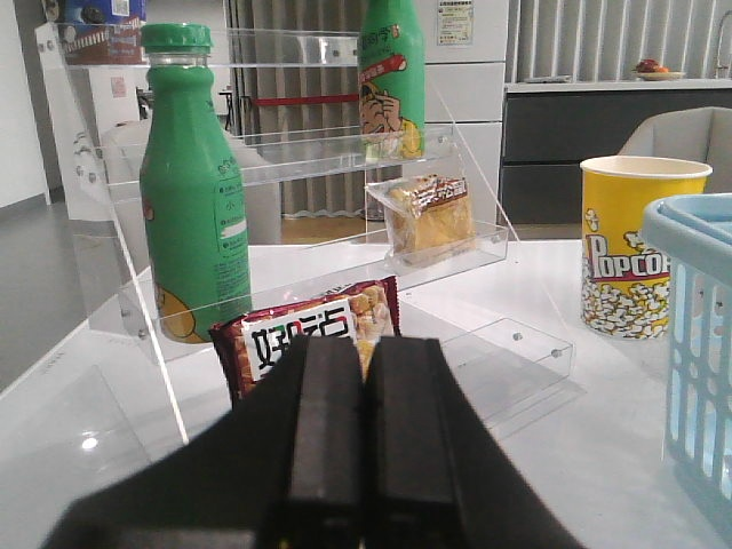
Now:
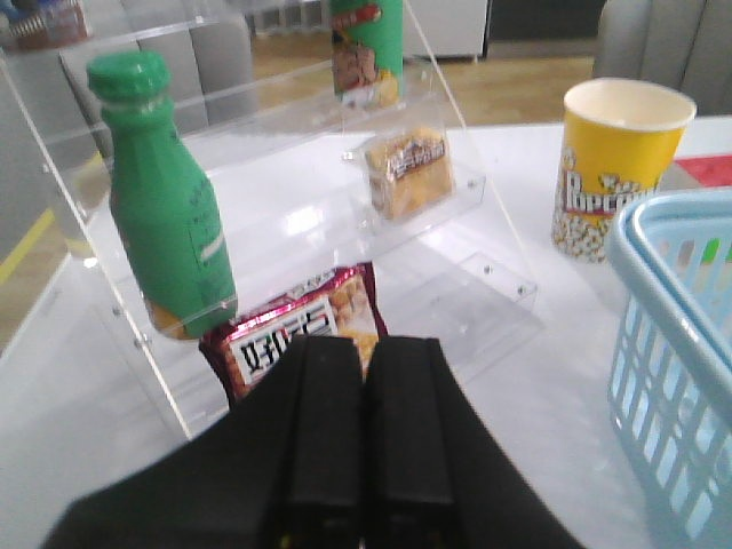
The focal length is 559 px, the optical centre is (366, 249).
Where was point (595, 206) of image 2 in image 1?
[624, 270]
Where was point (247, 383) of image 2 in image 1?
[255, 379]
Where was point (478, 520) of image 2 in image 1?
on the gripper
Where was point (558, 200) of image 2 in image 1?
[585, 274]
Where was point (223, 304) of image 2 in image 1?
[238, 298]
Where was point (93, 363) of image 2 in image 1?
[83, 410]
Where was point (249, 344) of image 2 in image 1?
[262, 332]
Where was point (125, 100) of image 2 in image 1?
[171, 52]
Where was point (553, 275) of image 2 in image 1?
[587, 348]
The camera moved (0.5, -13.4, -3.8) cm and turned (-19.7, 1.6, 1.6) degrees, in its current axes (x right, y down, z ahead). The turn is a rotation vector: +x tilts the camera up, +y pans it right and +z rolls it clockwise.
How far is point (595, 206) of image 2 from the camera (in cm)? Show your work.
Match in image 1: (624, 270)
Lens distortion: small
With the camera's turn undone = (624, 270) rotated by (19.7, -1.6, -1.6) degrees = (615, 66)
Shift in y = 66 − 206 = -140 px
Pixels from centre = 66 − 249 = -183 px
Depth = (focal length × move down − pixels from centre × move ahead) ÷ shift = (559 × (-13.4) − (-183) × (-3.8)) ÷ (-140) = (-7490.6 − 695.4) ÷ (-140) = -8186 ÷ (-140) = 58.5 cm
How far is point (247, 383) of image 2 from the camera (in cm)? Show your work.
Match in image 1: (255, 379)
Lens distortion: small
With the camera's turn undone = (255, 379) rotated by (19.7, -1.6, -1.6) degrees = (242, 188)
Shift in y = 188 − 383 = -195 px
Pixels from centre = 188 − 249 = -61 px
Depth = (focal length × move down − pixels from centre × move ahead) ÷ shift = (559 × (-13.4) − (-61) × (-3.8)) ÷ (-195) = (-7490.6 − 231.8) ÷ (-195) = -7722.4 ÷ (-195) = 39.6 cm
